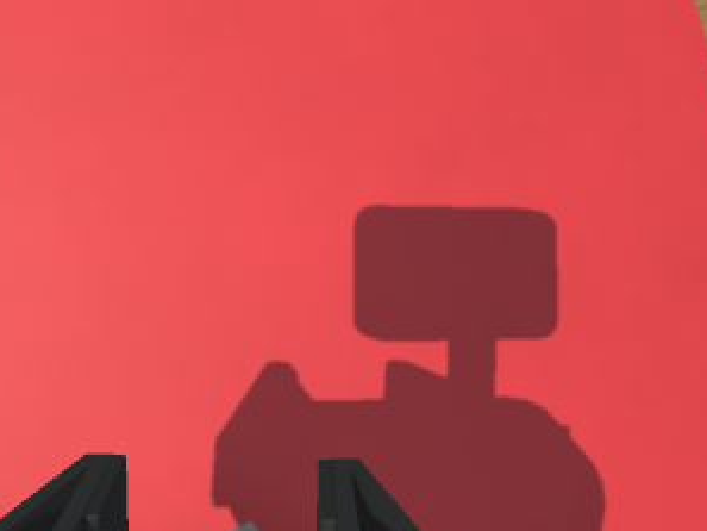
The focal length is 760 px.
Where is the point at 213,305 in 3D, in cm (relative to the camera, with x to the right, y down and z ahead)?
(-4.4, 1.2, 23.3)

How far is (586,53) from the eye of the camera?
278mm

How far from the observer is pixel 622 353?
10.94 inches

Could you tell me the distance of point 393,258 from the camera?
252 millimetres

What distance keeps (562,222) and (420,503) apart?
0.107 metres

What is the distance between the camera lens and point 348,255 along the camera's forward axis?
24.7cm

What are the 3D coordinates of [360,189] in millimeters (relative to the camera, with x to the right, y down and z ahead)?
(2, -25, 249)

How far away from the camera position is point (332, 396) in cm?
24.4

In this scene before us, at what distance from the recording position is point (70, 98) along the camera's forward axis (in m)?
0.221

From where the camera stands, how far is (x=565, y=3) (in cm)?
27.6

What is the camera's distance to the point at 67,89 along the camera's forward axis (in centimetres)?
22.1

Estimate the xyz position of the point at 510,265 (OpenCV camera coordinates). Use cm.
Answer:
(5.3, 0.0, 26.5)

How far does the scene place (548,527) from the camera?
266 mm
